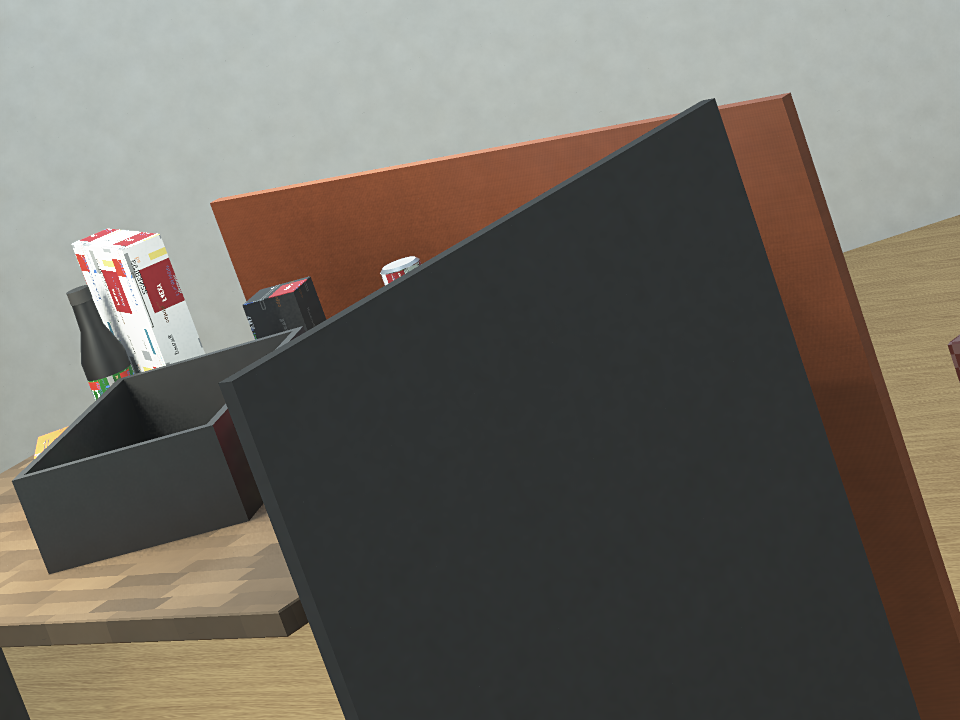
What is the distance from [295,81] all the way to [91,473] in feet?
12.084

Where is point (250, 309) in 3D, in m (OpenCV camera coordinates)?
(-0.302, -0.066, 4.113)

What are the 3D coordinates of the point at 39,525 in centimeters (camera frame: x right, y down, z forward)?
(-51.1, 19.2, 362.8)

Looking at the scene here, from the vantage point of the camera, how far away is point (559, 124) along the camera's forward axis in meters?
7.192

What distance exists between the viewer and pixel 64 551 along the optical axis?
3631mm

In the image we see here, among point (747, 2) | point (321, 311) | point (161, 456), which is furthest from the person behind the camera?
point (747, 2)

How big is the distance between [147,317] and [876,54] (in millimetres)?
3495

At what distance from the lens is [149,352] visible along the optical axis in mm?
4001

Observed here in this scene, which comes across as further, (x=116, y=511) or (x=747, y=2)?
(x=747, y=2)

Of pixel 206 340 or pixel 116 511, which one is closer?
pixel 116 511

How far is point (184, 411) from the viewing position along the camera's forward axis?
3.951 meters

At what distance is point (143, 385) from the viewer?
3.953 metres

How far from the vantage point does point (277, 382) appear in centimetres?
312.0

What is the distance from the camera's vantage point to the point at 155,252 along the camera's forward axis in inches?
155.30

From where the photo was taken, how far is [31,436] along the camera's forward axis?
7440 millimetres

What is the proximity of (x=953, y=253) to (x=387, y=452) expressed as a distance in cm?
385.0

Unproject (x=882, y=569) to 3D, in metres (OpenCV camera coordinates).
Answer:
(0.521, 0.271, 4.047)

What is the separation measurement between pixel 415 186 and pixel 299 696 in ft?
4.823

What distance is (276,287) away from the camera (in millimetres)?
4148

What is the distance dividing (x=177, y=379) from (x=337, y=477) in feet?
2.669

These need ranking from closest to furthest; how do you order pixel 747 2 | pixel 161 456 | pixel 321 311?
pixel 161 456 → pixel 321 311 → pixel 747 2

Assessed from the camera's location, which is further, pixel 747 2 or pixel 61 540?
pixel 747 2

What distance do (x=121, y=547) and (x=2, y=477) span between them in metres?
0.658
